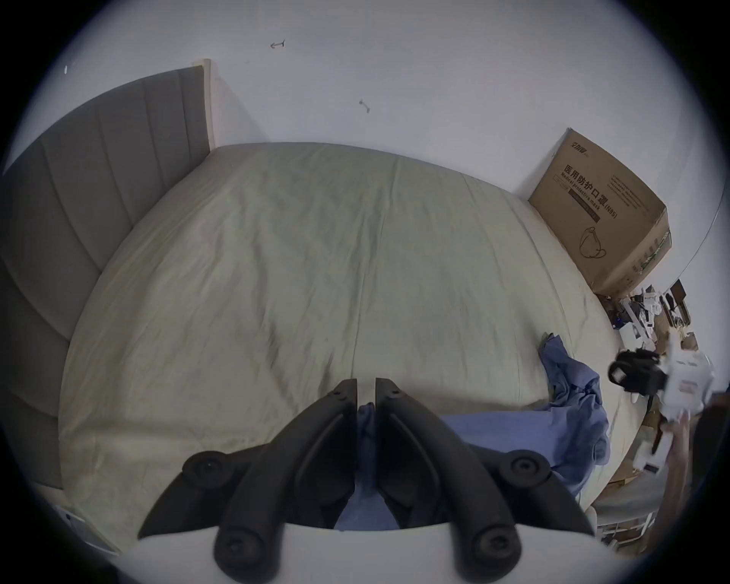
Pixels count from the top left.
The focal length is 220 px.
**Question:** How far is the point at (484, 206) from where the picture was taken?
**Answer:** 602 mm

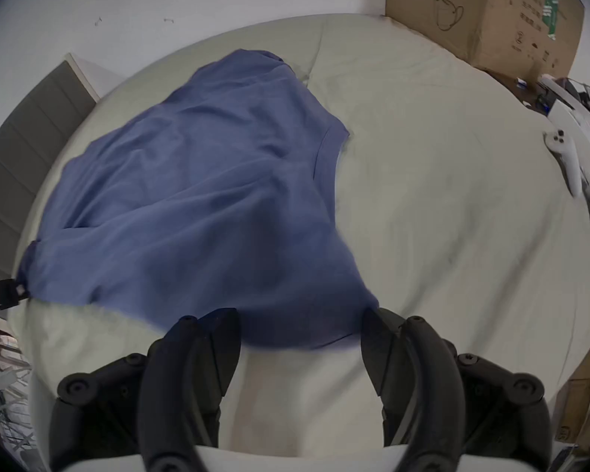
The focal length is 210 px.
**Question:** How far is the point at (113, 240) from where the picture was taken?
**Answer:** 223 mm

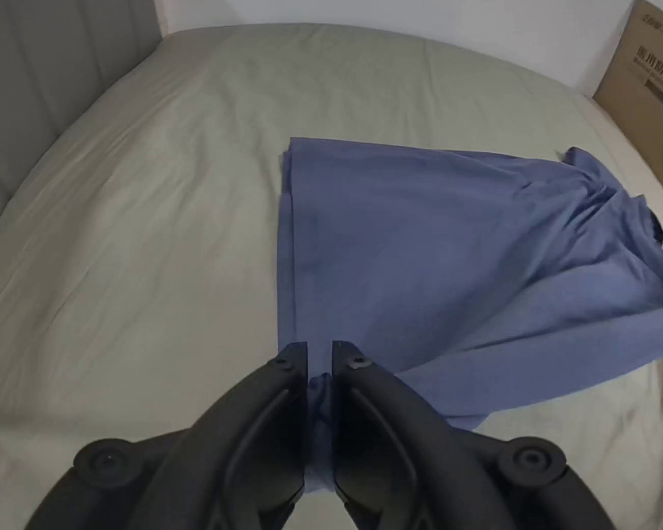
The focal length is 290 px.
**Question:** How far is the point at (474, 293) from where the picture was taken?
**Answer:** 213 mm

